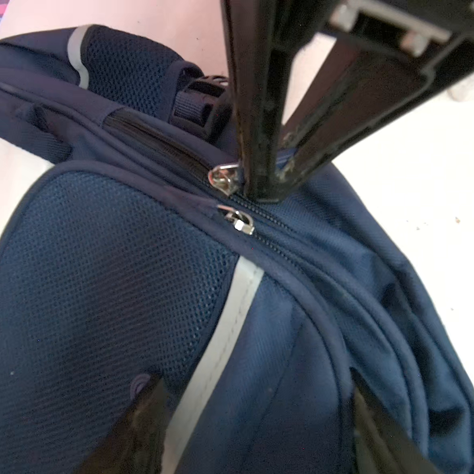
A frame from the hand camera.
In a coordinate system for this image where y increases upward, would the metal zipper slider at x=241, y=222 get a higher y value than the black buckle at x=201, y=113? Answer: no
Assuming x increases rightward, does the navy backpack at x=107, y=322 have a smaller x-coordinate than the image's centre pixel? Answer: yes
